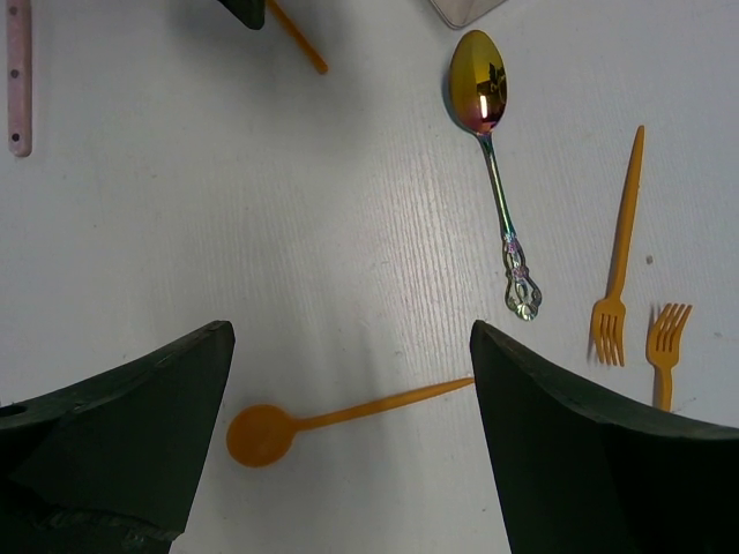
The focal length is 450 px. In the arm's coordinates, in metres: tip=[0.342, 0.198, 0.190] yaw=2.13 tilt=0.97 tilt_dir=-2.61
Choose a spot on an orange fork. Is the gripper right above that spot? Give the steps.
Orange fork: at (624, 231)
Going straight down, the gripper lands at: (352, 327)
Gap right in the image: about 0.195 m
Gap up in the image: about 0.072 m
Image right, in the arm's axes = (cos(yaw), sin(yaw)) = (cos(2.13), sin(2.13)) = (-0.531, 0.848)
Image up, in the arm's axes = (-sin(yaw), cos(yaw)) = (-0.848, -0.531)
Move = gap right * image right + gap up * image up = 0.195 * (-0.531, 0.848) + 0.072 * (-0.848, -0.531) = (-0.165, 0.127) m
Target = tip + move = (0.342, 0.198) + (-0.165, 0.127) = (0.177, 0.325) m
Length of the move = sqrt((-0.165)^2 + 0.127^2) = 0.208 m
Lined up (within 0.02 m)? 0.208 >= 0.02, so no
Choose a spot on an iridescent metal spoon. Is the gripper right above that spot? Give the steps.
Iridescent metal spoon: at (497, 173)
Going straight down, the gripper lands at: (352, 327)
Gap right in the image: about 0.104 m
Gap up in the image: about 0.113 m
Image right, in the arm's axes = (cos(yaw), sin(yaw)) = (cos(2.13), sin(2.13)) = (-0.531, 0.848)
Image up, in the arm's axes = (-sin(yaw), cos(yaw)) = (-0.848, -0.531)
Move = gap right * image right + gap up * image up = 0.104 * (-0.531, 0.848) + 0.113 * (-0.848, -0.531) = (-0.151, 0.028) m
Target = tip + move = (0.342, 0.198) + (-0.151, 0.028) = (0.191, 0.226) m
Length of the move = sqrt((-0.151)^2 + 0.028^2) = 0.154 m
Lined up (within 0.02 m)? 0.154 >= 0.02, so no
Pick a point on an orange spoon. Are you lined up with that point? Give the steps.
Orange spoon: at (268, 434)
Going straight down, the gripper lands at: (352, 327)
Gap right in the image: about -0.056 m
Gap up in the image: about -0.073 m
Image right, in the arm's axes = (cos(yaw), sin(yaw)) = (cos(2.13), sin(2.13)) = (-0.531, 0.848)
Image up, in the arm's axes = (-sin(yaw), cos(yaw)) = (-0.848, -0.531)
Move = gap right * image right + gap up * image up = -0.056 * (-0.531, 0.848) + (-0.073) * (-0.848, -0.531) = (0.092, -0.009) m
Target = tip + move = (0.342, 0.198) + (0.092, -0.009) = (0.434, 0.189) m
Length of the move = sqrt(0.092^2 + (-0.009)^2) = 0.092 m
Lined up (within 0.02 m)? 0.092 >= 0.02, so no
